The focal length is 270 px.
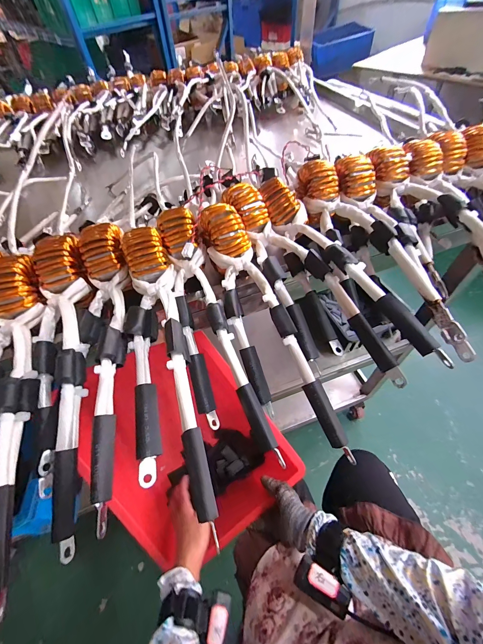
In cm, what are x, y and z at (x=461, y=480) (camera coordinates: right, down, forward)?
(77.8, 56.2, 94.6)

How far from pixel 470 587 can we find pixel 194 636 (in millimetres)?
321

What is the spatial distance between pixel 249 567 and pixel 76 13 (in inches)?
96.87

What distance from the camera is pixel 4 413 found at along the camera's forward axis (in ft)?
0.714

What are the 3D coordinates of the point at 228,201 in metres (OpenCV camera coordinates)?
(-0.015, -0.145, 0.320)

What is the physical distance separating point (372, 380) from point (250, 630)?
2.817ft

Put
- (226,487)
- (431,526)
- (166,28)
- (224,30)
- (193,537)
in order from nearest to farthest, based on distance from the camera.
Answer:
(193,537)
(226,487)
(431,526)
(166,28)
(224,30)

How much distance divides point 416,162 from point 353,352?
47.0cm

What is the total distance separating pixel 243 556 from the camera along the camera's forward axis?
1.542 feet

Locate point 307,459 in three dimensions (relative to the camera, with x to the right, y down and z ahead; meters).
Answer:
(0.254, 0.530, 1.030)

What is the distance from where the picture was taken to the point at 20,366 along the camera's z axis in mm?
243

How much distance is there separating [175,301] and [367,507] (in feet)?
1.702

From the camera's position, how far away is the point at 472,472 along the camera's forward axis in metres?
0.957

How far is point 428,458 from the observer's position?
98.9cm

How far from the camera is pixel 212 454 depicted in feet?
1.962

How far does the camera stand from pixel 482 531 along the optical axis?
2.789 feet

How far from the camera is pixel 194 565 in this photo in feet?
1.283

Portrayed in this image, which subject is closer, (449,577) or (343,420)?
(449,577)

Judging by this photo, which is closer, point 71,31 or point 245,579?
point 245,579

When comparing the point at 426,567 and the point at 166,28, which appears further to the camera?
the point at 166,28

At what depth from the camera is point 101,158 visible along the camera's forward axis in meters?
0.615

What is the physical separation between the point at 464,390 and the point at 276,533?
1133 millimetres

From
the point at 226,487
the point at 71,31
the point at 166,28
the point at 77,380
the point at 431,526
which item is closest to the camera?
the point at 77,380
